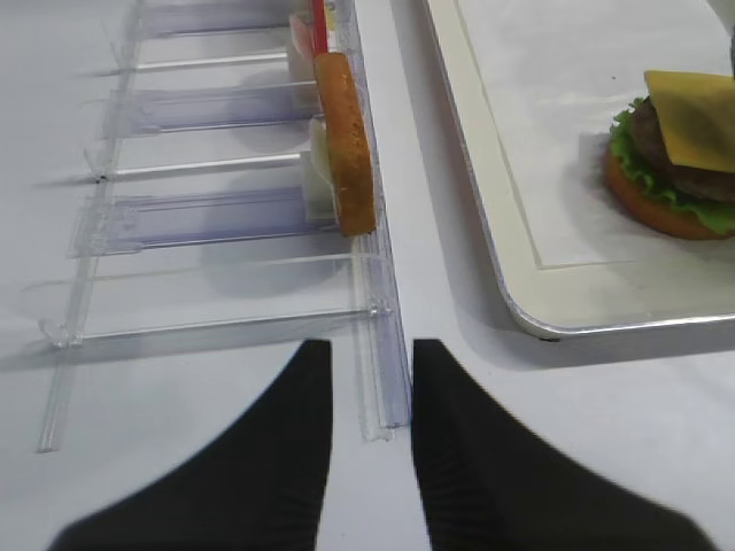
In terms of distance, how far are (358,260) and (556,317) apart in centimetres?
12.5

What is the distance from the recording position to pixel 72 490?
0.301 meters

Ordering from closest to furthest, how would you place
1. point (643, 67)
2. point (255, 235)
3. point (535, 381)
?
1. point (535, 381)
2. point (255, 235)
3. point (643, 67)

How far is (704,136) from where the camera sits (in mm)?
338

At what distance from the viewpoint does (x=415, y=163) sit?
41.0 cm

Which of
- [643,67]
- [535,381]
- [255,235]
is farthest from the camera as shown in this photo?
[643,67]

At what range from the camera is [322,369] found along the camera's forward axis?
10.3cm

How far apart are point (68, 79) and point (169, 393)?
0.306 metres

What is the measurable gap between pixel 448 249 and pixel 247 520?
319mm

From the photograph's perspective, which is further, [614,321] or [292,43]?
[292,43]

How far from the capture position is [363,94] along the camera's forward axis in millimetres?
442

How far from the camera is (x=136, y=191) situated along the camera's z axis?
409 mm

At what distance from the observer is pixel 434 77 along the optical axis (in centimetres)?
45.7

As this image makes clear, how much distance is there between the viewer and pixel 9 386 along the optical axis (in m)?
0.334

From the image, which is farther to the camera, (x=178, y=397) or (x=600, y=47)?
(x=600, y=47)

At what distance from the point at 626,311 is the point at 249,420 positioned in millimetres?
295

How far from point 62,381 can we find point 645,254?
0.360m

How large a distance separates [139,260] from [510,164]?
26.2cm

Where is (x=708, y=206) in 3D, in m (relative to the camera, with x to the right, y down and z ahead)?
(0.202, -0.026, 0.338)

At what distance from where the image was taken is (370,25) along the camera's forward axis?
1.629ft

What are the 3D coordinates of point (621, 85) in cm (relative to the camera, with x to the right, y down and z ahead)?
(19.6, -12.7, 44.0)

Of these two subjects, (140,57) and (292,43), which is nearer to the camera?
(292,43)

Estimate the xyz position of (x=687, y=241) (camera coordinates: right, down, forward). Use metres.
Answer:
(0.199, -0.005, 0.355)
